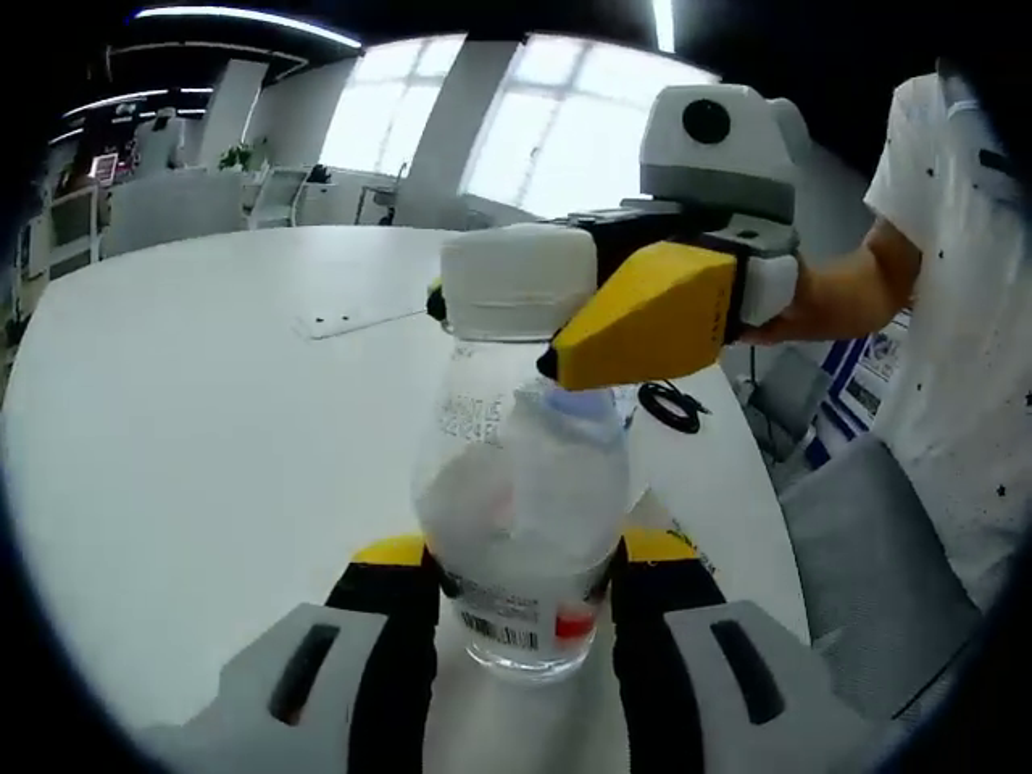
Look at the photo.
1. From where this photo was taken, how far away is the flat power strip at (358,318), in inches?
14.9 in
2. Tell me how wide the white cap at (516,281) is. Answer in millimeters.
31 mm
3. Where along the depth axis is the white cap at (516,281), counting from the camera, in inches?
2.5 in
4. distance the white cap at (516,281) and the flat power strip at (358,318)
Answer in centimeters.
38.0 cm
